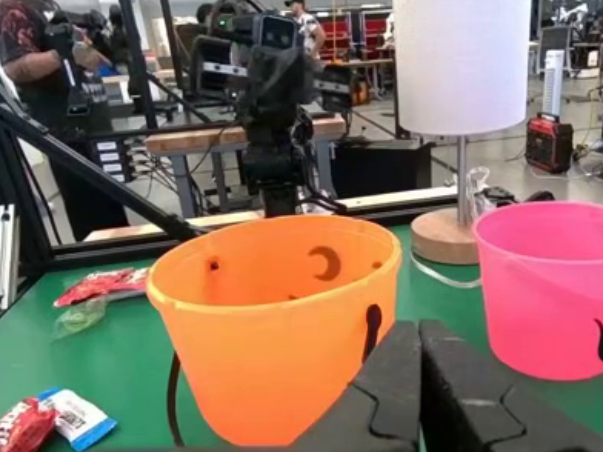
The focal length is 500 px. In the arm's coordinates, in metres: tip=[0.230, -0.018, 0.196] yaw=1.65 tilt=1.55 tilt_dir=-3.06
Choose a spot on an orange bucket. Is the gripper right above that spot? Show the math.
Orange bucket: pixel (274, 323)
Spot straight below the gripper: below the image
Error right in the image ≈ -0.068 m
Error up in the image ≈ 0.157 m
Image right, in the arm's axes = (cos(yaw), sin(yaw)) = (cos(1.65), sin(1.65)) = (-0.079, 0.997)
Image up, in the arm's axes = (-sin(yaw), cos(yaw)) = (-0.997, -0.079)
Move = error right × image right + error up × image up = -0.068 × (-0.079, 0.997) + 0.157 × (-0.997, -0.079) = (-0.151, -0.080) m
New position = tip + move = (0.230, -0.018) + (-0.151, -0.080) = (0.079, -0.098) m
Distance to move = √((-0.151)² + (-0.080)²) = 0.171 m
Lined up (within 0.02 m)? 0.171 ≥ 0.02, so no
